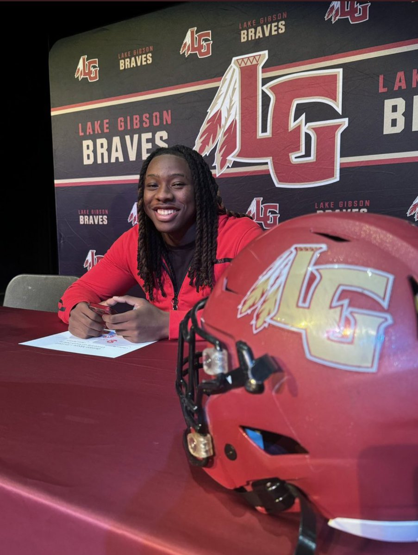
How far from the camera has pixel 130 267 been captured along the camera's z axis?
1.42 meters

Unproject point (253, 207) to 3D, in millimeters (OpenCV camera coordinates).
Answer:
(231, -361, 2041)

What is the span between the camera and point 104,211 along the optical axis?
2.47m

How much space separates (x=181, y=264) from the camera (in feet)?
4.47

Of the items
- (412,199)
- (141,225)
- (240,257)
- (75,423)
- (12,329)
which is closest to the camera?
(240,257)

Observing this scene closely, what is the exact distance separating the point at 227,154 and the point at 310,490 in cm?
187

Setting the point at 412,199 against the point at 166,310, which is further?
the point at 412,199

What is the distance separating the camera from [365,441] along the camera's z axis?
1.13ft

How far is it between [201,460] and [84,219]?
92.6 inches

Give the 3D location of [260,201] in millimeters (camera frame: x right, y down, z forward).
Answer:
(264, -385, 2016)

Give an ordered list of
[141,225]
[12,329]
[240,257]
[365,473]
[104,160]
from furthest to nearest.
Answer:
1. [104,160]
2. [141,225]
3. [12,329]
4. [240,257]
5. [365,473]

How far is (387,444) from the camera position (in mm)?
343

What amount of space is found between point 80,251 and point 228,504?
94.8 inches

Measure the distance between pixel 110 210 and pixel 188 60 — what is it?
37.8 inches

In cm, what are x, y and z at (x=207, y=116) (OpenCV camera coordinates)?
(-1, -84, 206)

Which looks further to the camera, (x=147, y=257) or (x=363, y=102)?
(x=363, y=102)

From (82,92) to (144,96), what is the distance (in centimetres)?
50

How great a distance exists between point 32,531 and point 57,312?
1.28 metres

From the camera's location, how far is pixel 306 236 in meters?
0.41

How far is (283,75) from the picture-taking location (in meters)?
1.84

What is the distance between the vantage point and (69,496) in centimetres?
41

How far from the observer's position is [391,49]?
5.28 feet
